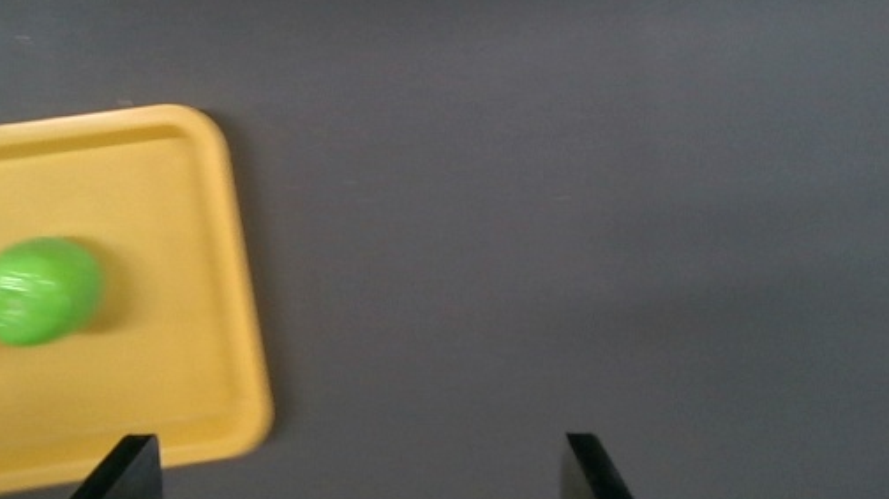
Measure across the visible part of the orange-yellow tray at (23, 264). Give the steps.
Physical size ≈ 26.2 cm
Edge pixels: (6, 126), (51, 483)
Size in the image = √((51 - 6)² + (483 - 126)²) = 360 px
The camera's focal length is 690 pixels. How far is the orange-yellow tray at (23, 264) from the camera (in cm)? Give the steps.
Distance = focal length · physical size / size in the image = 690 · 26.2 / 360 = 50.2 cm
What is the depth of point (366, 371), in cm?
53.7
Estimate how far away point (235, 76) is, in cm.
49.1
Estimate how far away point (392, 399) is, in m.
0.542
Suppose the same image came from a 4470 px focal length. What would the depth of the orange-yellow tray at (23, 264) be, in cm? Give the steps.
Distance = focal length · physical size / size in the image = 4470 · 26.2 / 360 = 325.3 cm
